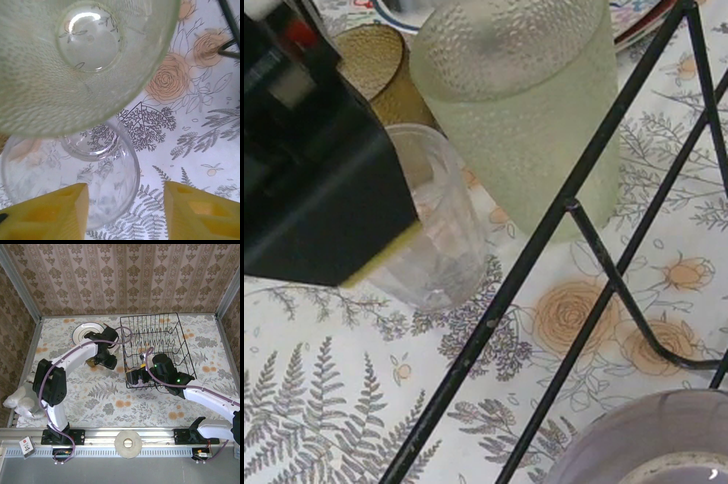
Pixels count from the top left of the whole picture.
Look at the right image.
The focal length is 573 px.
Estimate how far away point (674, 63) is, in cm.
32.4
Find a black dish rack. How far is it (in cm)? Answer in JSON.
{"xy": [525, 260], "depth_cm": 16.5}
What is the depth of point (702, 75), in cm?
20.7
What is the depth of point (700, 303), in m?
0.255
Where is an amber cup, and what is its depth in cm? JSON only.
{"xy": [374, 62], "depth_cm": 30.5}
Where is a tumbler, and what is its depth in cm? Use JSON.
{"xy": [521, 82], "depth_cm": 20.6}
